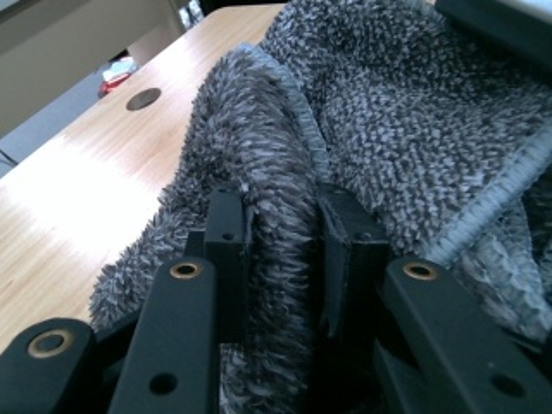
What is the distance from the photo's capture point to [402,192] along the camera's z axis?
0.327 ft

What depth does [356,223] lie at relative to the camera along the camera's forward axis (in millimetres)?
88

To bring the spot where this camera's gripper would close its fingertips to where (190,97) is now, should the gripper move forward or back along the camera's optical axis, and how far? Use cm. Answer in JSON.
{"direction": "forward", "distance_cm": 31.6}

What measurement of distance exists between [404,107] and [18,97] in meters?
1.607

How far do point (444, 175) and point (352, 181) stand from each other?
25 millimetres

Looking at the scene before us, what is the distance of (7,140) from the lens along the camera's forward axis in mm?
1441

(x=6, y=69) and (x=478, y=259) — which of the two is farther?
(x=6, y=69)

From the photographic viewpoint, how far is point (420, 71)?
0.133 m

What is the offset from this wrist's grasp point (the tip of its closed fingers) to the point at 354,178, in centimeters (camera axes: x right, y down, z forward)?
(2.4, -1.6, 0.0)

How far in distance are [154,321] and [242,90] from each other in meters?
0.092

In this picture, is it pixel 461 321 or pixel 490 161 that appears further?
pixel 490 161

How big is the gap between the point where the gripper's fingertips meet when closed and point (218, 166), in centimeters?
2.8

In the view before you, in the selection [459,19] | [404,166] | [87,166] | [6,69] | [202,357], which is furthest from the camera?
[6,69]

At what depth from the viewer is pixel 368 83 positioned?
141 millimetres

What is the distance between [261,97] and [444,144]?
0.058 m

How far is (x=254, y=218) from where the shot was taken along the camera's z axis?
0.097m

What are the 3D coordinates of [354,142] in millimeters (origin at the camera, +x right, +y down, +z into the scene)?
(25, -21, 122)

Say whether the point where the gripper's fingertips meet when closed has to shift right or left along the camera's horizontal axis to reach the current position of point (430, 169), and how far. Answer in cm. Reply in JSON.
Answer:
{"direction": "right", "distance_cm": 4.1}

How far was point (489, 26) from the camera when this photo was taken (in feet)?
0.383

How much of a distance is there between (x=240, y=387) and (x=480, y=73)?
11.7 cm

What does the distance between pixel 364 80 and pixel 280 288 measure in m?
0.091

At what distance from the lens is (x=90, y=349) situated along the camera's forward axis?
5.8 centimetres

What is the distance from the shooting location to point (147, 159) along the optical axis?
0.367m

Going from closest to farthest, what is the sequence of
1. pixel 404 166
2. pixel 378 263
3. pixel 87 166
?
pixel 378 263, pixel 404 166, pixel 87 166

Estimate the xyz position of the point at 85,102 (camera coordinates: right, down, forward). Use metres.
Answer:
(-1.027, -0.563, 1.925)

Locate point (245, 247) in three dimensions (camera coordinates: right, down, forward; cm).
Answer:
(-0.7, 0.9, 8.2)

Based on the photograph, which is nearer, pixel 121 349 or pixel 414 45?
pixel 121 349
